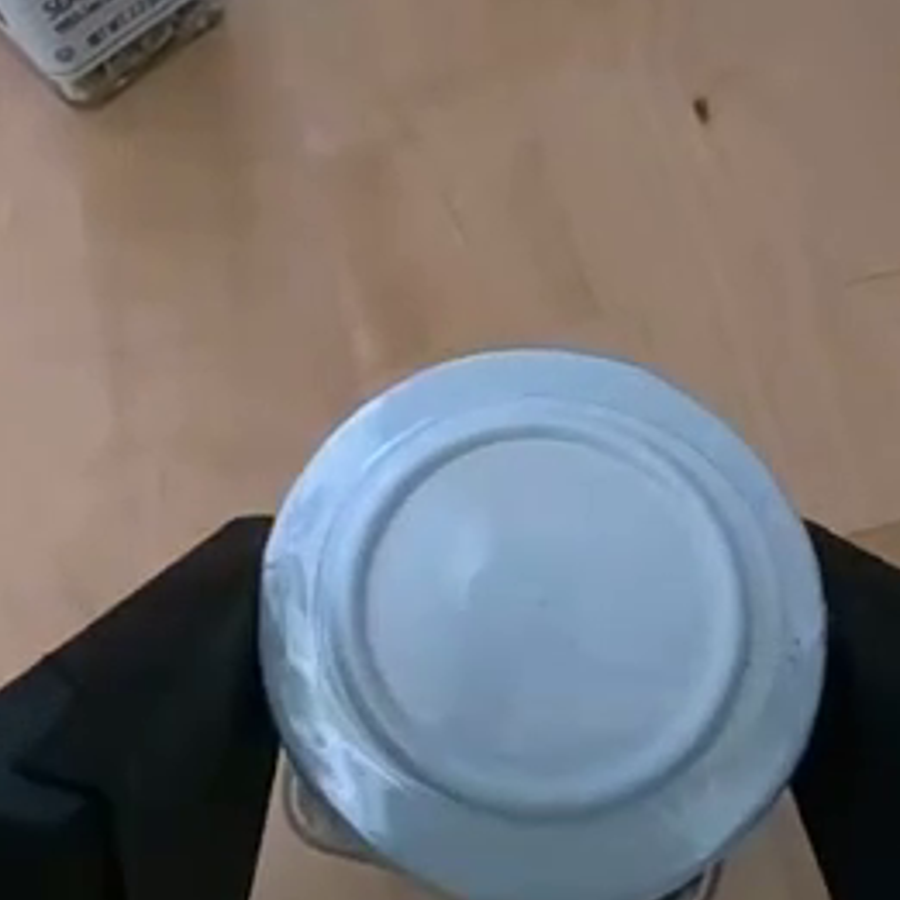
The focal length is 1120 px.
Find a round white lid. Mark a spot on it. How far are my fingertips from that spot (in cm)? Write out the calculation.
Where the fingertips would meet: at (526, 582), depth ≈ 11.0 cm
Round white lid: at (546, 618), depth ≈ 8.5 cm
Ahead = object depth − fingertip depth = 8.5 − 11.0 = -2.5 cm
Right of the fingertips ≈ -0.1 cm
Down from the fingertips ≈ -0.2 cm
Total distance = √(ahead² + right² + down²) = √((-2.5)² + (-0.1)² + (-0.2)²) = 2.5 cm
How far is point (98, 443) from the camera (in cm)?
21.0
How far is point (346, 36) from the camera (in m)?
0.244
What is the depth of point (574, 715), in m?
0.082
